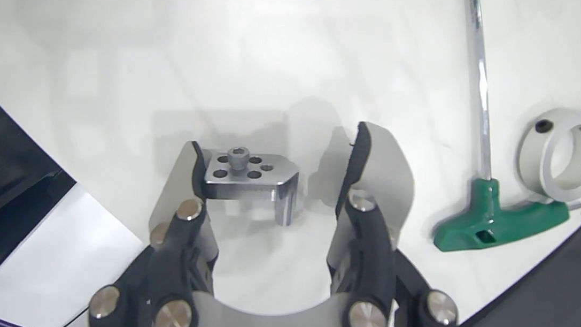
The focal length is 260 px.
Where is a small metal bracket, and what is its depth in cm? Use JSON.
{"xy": [249, 182], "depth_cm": 9.8}
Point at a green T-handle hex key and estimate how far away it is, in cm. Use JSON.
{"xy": [481, 130], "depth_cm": 13.1}
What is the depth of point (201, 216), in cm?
8.0
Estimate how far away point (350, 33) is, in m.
0.119
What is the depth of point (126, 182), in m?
0.129
